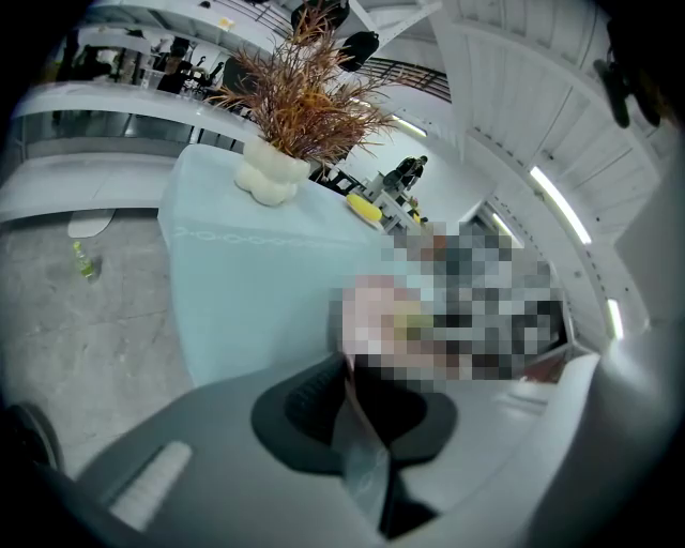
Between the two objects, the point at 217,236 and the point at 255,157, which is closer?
the point at 217,236

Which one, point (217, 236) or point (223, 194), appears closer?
point (217, 236)

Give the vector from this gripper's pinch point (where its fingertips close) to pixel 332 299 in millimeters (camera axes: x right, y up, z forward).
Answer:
(-26, 23, 77)

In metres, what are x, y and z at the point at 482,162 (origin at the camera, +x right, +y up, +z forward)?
(3.017, 2.502, 2.539)

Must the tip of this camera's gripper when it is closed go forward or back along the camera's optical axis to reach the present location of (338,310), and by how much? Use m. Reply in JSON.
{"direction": "forward", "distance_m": 0.069}

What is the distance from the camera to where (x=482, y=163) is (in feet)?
8.440

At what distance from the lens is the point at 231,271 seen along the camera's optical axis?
123 millimetres

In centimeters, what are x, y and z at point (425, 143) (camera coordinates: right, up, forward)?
(205.5, 343.0, 333.1)

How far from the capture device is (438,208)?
356.1cm

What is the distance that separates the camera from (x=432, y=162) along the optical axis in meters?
3.365

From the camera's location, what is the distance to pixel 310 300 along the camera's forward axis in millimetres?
165

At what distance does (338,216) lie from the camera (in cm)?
39.6

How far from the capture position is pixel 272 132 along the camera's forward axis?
6.04 inches

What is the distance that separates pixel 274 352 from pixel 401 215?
4.868 feet

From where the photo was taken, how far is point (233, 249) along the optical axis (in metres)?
0.138

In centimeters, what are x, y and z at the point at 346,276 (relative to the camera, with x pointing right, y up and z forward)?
(-0.2, -0.5, 24.1)

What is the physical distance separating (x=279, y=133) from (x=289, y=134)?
12 mm

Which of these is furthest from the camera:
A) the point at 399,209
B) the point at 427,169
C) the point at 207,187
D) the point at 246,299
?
the point at 427,169

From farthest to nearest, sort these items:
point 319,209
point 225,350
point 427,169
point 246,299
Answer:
1. point 427,169
2. point 319,209
3. point 246,299
4. point 225,350

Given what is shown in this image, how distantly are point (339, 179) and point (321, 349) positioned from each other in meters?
1.514

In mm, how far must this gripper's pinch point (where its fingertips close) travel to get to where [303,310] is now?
67

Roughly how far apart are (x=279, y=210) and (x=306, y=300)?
165mm

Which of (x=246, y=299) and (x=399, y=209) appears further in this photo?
(x=399, y=209)

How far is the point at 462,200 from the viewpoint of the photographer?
3260 millimetres

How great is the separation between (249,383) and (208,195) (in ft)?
0.699

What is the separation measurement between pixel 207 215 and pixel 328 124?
176 mm

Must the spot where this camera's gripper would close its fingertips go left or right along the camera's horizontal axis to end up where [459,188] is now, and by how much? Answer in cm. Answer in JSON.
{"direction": "right", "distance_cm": 274.6}
